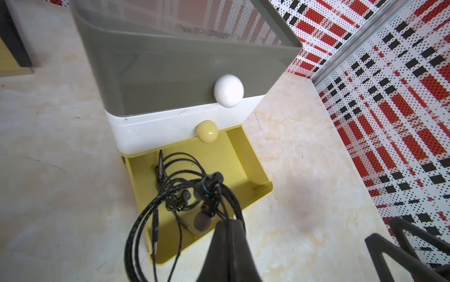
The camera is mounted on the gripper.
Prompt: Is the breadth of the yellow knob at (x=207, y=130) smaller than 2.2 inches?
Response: yep

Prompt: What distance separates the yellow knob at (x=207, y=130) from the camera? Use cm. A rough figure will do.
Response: 20 centimetres

